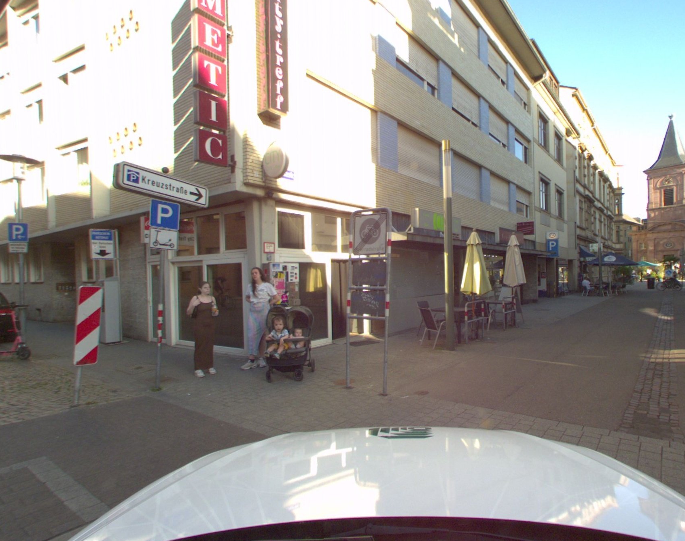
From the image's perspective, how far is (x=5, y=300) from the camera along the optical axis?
12.1m

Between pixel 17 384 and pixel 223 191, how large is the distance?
14.4 feet

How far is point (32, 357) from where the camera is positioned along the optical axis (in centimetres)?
962

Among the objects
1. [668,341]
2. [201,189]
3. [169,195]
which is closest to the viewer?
[169,195]

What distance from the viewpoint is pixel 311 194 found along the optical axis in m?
8.33

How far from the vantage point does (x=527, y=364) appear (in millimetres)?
6480

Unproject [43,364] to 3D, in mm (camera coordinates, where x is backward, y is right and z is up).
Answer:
(-8795, -5926, -1887)

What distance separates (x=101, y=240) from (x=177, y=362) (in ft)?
15.4

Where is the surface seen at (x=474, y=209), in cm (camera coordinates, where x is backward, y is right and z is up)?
(-1429, 504, 226)

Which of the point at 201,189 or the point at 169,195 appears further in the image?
the point at 201,189

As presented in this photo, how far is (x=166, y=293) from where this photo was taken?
10029 millimetres

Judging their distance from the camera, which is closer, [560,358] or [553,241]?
[560,358]

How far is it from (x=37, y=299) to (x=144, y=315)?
9823mm

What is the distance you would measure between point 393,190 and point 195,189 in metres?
5.28

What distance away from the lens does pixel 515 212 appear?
1807 centimetres

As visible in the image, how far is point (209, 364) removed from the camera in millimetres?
7034

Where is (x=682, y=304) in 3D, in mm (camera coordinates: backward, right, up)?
(-16913, 16480, -1627)

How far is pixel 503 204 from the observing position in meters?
17.1

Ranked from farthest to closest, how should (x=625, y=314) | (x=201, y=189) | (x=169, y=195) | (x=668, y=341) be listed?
(x=625, y=314) → (x=668, y=341) → (x=201, y=189) → (x=169, y=195)

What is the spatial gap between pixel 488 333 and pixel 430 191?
4636 millimetres

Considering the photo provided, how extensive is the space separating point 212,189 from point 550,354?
6956 mm

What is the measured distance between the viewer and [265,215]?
7840mm
